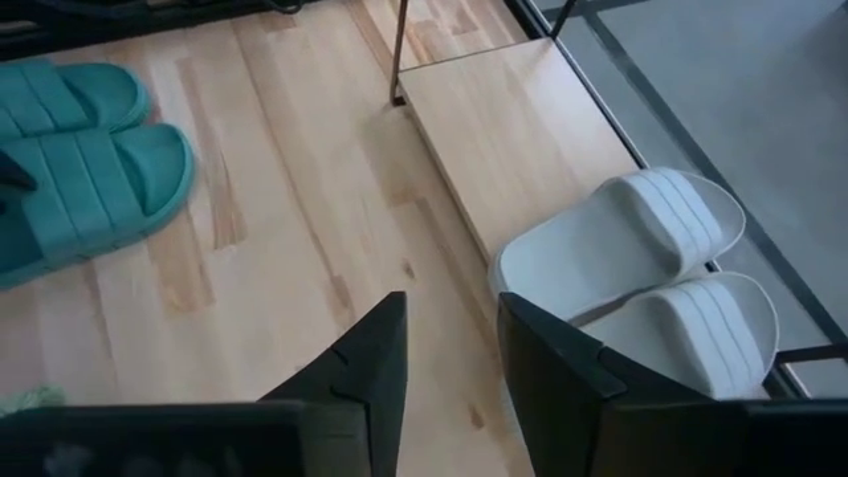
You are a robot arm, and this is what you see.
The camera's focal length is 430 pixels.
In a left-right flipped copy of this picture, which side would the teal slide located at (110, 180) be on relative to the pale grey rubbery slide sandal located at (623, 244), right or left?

Right

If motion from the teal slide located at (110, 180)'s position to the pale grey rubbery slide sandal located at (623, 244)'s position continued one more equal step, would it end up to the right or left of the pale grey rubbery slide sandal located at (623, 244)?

Right

